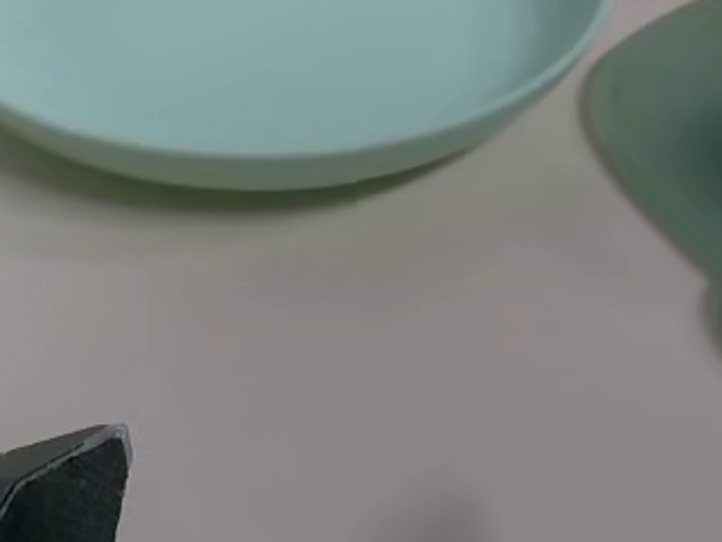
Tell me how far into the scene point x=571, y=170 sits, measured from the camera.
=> 23.0cm
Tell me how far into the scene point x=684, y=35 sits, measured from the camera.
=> 26.9cm
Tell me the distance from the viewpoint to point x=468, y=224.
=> 21.5cm
